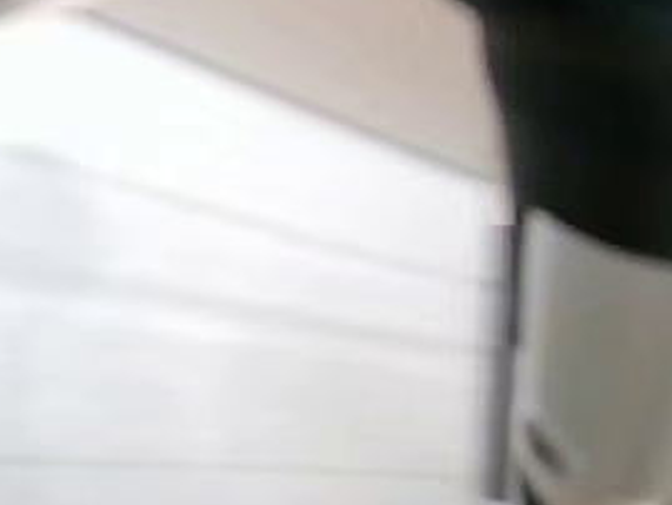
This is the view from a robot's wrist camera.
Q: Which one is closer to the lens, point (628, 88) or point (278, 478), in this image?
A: Point (628, 88)
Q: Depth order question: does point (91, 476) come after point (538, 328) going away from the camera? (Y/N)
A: Y
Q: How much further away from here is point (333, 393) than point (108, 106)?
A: 6.9 in
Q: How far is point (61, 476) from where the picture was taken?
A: 25.1 in
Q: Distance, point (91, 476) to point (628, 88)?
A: 26.1 in
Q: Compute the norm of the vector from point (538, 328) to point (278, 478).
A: 28.1 in
